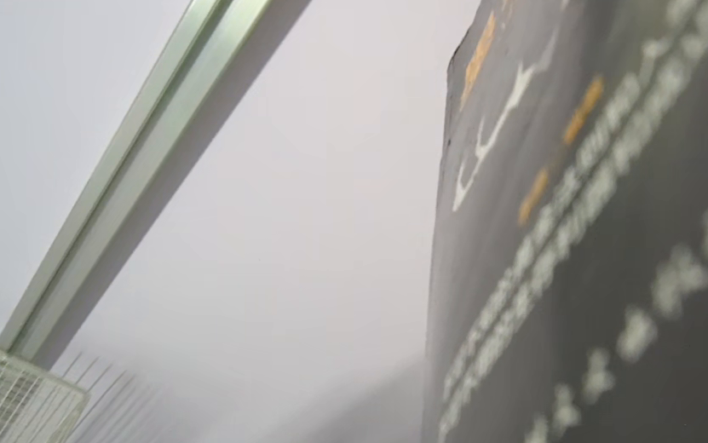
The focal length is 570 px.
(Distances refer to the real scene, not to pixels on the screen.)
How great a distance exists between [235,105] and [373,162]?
0.295ft

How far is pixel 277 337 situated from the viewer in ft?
1.68

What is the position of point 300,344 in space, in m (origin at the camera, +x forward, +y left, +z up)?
(0.514, 0.042, -0.101)

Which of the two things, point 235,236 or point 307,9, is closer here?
point 307,9

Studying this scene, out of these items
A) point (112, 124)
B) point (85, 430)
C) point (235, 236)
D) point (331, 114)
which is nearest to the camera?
point (331, 114)

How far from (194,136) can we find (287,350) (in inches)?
8.11

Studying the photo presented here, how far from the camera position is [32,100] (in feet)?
1.30

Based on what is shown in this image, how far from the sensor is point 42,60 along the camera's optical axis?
376 millimetres

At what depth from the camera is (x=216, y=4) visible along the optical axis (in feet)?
1.00

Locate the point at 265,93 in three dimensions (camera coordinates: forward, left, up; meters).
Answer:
(0.365, 0.050, 0.072)

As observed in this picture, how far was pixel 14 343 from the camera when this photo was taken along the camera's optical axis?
535 mm

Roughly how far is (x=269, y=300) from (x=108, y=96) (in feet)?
0.60

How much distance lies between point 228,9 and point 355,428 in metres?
0.41

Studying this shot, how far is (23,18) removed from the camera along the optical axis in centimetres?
36.1

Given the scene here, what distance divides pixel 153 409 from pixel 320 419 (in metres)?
0.17

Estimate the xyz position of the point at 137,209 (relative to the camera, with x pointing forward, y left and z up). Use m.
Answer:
(0.445, 0.149, 0.007)

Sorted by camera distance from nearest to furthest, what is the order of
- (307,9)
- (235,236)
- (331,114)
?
(307,9) → (331,114) → (235,236)

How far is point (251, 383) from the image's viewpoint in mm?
564

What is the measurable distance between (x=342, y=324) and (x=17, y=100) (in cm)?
26.1

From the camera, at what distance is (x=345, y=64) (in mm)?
343

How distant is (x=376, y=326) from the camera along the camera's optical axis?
0.48 metres

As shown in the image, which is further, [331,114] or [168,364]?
[168,364]
